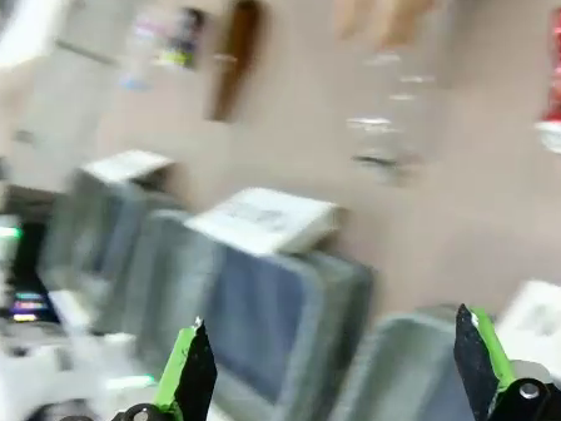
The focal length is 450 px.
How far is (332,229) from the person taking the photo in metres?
0.509

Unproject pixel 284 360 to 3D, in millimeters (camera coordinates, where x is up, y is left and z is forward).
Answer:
(-175, -4, 518)

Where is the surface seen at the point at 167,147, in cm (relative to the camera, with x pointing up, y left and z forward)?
(10.7, 19.2, 75.6)

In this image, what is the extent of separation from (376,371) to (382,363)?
1.0 cm

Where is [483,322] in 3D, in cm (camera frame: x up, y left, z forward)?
(-3.3, -5.9, 12.2)

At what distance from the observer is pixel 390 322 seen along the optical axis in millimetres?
340

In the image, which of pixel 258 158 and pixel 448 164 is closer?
pixel 448 164

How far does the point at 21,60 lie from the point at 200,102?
5.006 ft

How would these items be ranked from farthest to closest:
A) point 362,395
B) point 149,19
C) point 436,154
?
point 149,19, point 436,154, point 362,395

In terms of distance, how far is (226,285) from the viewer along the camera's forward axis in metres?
0.603

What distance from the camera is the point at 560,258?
34.6 centimetres

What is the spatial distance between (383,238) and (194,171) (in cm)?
34.2

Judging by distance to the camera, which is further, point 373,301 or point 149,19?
point 149,19

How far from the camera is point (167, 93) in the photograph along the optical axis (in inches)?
31.19

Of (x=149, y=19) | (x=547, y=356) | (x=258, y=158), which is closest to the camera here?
(x=547, y=356)

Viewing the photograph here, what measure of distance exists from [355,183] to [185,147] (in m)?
0.329

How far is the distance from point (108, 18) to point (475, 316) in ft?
10.205

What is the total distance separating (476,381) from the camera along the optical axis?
11.6 cm

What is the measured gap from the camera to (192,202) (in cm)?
68.6

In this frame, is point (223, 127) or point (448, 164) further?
point (223, 127)

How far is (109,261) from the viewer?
81.1 cm

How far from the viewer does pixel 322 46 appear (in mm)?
567

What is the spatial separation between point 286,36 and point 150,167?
0.954 feet
